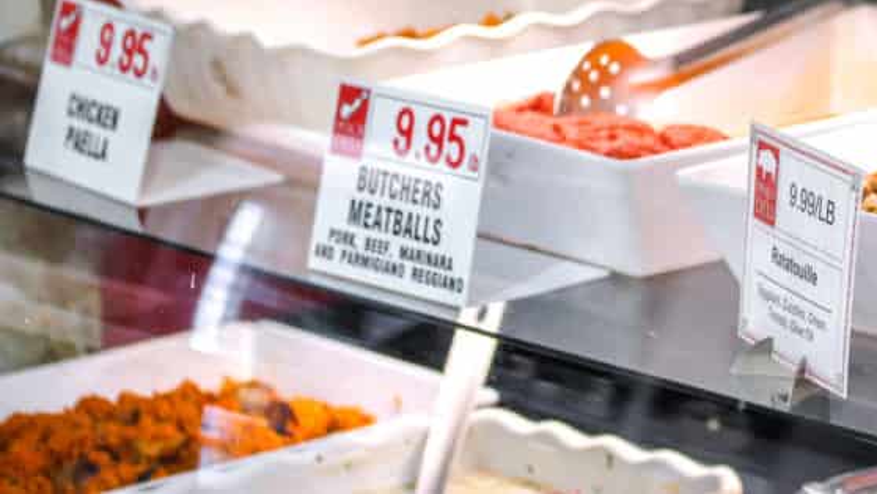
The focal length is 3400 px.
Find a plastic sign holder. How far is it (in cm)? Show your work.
Location: (799, 266)
Edges: (792, 398), (799, 140)
Span in the image = sqrt((799 - 792)**2 + (398 - 140)**2) = 258 px
Actual span ~ 11.3 cm
Distance = focal length * actual span / span in the image = 3400 * 11.3 / 258 = 148.9 cm
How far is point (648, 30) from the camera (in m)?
1.833
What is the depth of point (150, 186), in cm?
182.0
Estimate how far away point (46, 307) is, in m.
1.956
